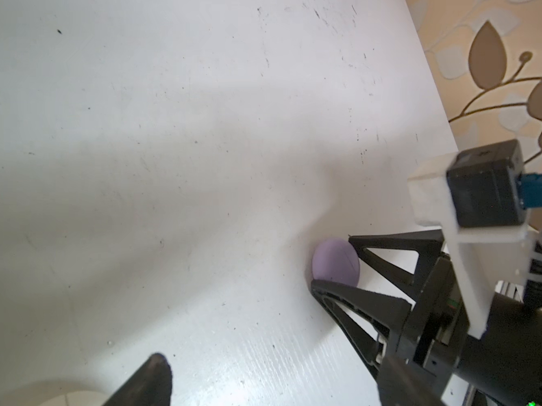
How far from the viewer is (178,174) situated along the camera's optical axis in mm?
181

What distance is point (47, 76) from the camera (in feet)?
0.496

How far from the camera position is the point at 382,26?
43.7 centimetres

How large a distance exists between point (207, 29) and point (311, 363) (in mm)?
261

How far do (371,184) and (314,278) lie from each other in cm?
14.6

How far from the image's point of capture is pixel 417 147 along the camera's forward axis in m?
0.418

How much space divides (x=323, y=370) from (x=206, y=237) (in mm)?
138

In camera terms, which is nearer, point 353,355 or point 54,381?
point 54,381

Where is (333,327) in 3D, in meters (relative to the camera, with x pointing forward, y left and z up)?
(0.230, -0.054, -0.101)

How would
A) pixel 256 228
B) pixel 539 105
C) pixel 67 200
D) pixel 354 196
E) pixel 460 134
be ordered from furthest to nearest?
pixel 460 134
pixel 539 105
pixel 354 196
pixel 256 228
pixel 67 200

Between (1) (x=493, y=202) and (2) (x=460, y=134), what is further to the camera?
(2) (x=460, y=134)

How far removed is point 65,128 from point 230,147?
0.327ft

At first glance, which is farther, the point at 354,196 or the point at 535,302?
the point at 354,196

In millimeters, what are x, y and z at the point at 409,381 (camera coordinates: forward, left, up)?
(76, -40, -49)

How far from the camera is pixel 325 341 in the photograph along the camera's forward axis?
221 millimetres

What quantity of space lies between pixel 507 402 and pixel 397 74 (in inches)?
16.33

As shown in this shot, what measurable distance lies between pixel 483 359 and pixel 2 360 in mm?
238

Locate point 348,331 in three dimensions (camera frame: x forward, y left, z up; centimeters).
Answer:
(19.9, -5.8, -9.0)

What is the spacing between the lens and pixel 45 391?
12.0 cm

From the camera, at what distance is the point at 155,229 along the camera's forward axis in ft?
0.538

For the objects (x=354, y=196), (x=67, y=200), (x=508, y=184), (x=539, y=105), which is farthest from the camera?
(x=539, y=105)

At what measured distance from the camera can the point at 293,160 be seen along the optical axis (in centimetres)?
24.8

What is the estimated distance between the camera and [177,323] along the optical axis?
0.158 metres
